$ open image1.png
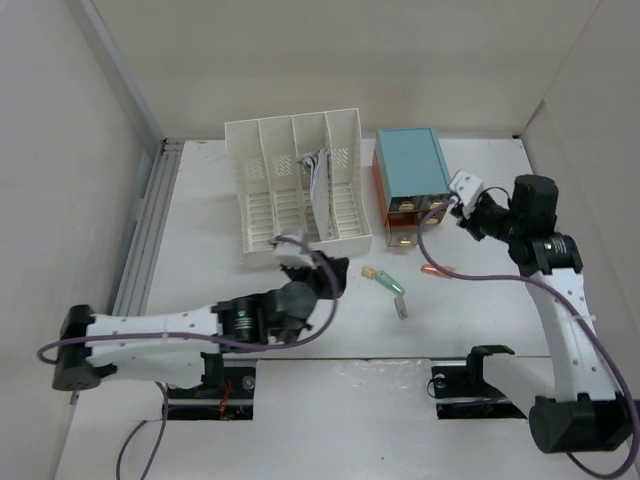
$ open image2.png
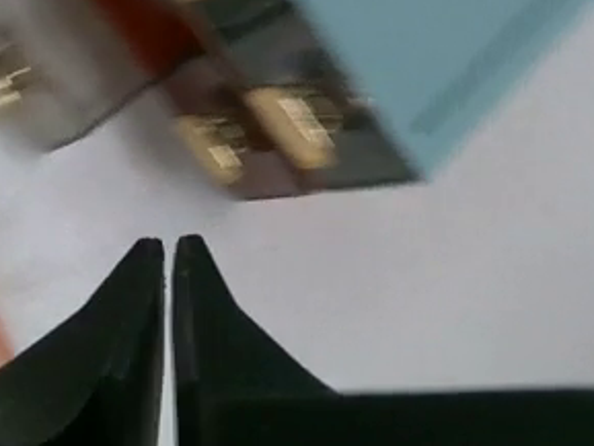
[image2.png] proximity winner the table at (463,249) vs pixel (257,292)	Pixel (257,292).
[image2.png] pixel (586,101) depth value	57 cm.
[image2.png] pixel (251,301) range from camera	43 cm.
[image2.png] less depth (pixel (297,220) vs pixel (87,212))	Pixel (87,212).
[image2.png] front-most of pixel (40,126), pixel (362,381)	Pixel (40,126).
